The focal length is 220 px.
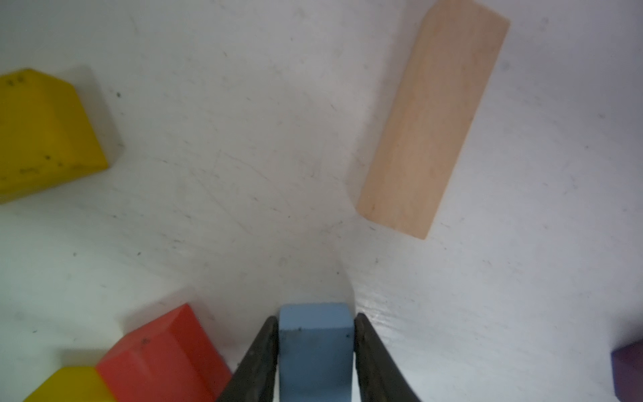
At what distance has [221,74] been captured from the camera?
0.076 m

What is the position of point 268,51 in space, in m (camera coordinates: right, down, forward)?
(-0.017, -0.046, 0.076)

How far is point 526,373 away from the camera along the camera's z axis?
10.9cm

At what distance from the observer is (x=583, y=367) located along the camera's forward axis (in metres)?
0.111

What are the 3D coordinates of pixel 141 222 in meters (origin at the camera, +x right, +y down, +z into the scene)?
(-0.065, 0.009, 0.083)

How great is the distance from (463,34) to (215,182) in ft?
0.311

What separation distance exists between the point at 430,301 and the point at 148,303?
0.117 meters

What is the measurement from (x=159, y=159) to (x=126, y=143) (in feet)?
0.038

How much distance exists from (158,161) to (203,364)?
0.072m

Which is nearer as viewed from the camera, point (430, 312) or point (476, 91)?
point (476, 91)

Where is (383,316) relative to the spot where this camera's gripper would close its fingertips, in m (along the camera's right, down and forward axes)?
(0.029, -0.002, 0.004)

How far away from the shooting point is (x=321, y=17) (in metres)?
0.076

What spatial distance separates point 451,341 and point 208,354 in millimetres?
105

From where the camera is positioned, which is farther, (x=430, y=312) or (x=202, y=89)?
(x=430, y=312)

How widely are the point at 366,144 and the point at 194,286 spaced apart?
8.5cm

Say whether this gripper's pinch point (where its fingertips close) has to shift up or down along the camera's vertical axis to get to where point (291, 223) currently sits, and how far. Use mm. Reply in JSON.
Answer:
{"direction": "up", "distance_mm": 41}

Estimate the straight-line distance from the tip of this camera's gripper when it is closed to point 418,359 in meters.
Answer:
0.051

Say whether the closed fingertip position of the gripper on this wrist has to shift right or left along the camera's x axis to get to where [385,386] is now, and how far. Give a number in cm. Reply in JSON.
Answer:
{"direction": "right", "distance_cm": 1.8}

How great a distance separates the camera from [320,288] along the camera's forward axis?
0.310 ft

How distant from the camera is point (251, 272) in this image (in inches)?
3.58

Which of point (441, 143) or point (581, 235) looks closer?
point (441, 143)

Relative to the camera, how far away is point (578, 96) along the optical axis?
0.289 ft

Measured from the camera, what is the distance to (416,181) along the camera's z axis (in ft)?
0.249

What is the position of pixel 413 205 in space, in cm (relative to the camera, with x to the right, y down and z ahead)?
(3.3, 0.2, 7.7)

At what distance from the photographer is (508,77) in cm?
8.5
